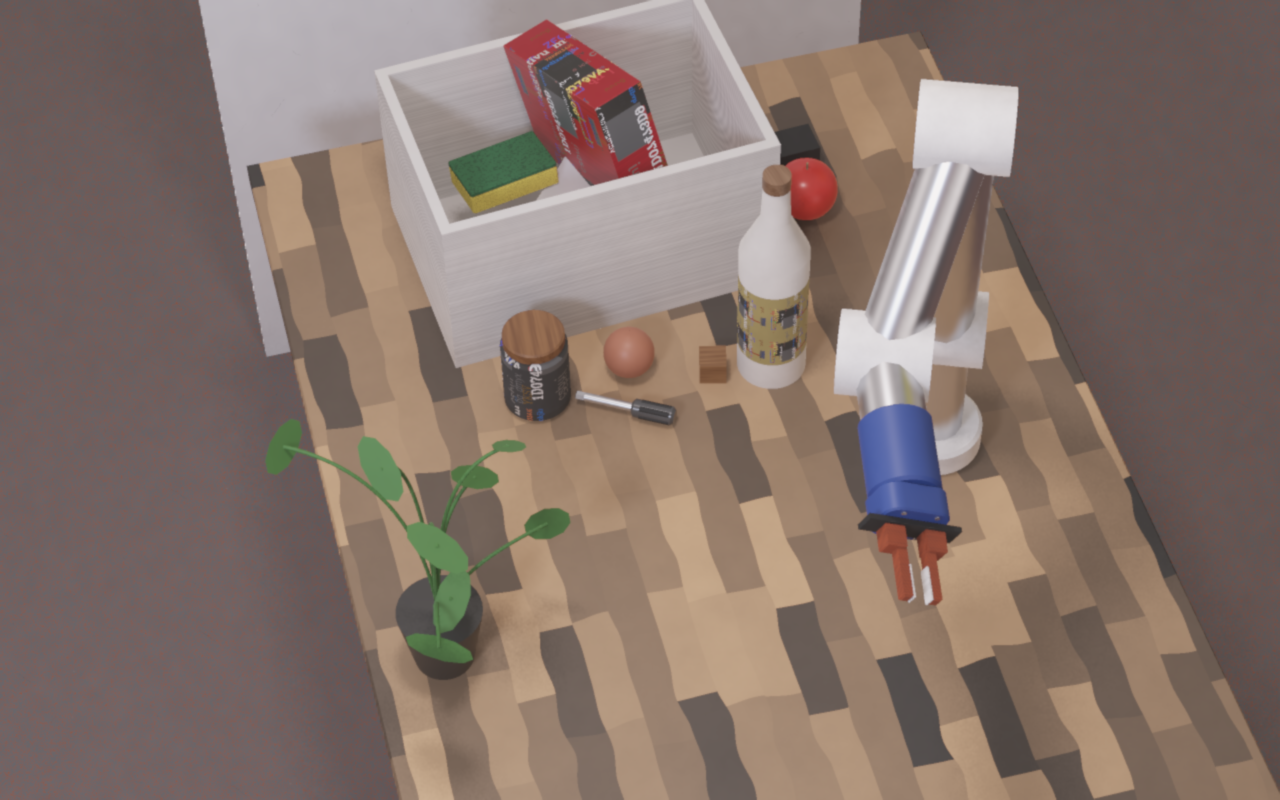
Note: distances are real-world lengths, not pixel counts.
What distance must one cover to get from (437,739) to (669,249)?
621mm

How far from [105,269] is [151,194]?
15.6 centimetres

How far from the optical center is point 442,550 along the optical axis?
2.579 m

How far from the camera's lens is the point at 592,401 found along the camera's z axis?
306.2cm

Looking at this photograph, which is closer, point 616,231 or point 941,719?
point 941,719

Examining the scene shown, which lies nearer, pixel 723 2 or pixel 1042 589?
pixel 1042 589

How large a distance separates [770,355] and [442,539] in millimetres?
588

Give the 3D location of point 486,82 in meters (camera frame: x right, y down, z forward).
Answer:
(-0.172, -0.357, 3.150)

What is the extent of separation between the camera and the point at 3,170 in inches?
165.26

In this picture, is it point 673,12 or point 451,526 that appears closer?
point 451,526

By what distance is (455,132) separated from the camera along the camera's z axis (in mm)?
3193

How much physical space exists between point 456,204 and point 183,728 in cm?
80.8

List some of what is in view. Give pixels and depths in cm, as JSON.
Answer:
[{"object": "ball", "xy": [628, 352], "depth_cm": 305.5}, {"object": "jar", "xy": [535, 365], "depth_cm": 298.6}]

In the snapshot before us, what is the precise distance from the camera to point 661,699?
283.4 cm

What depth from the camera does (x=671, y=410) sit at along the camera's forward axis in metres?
3.040

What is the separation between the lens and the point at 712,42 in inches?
123.00

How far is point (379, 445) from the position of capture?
2.571 m

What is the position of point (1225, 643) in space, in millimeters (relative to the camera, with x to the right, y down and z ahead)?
(758, 315, 3630)
